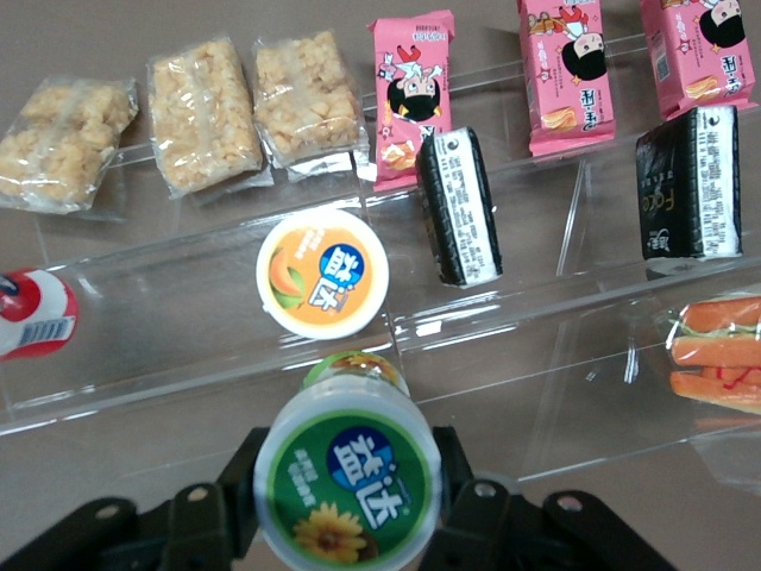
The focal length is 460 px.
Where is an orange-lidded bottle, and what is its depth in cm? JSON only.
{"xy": [322, 275], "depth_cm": 18.7}
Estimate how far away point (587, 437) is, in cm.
36.5
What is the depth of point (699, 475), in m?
0.369
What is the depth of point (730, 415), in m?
0.197
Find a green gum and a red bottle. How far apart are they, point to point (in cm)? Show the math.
Green gum: pixel (347, 481), depth ≈ 12.2 cm
Red bottle: pixel (31, 315), depth ≈ 22.7 cm
Offset across the image ≈ 17.1 cm
Depth offset = 22.7 - 12.2 = 10.5 cm
Straight-line distance = √(offset across the image² + depth offset²) = √(17.1² + 10.5²) = 20.1 cm
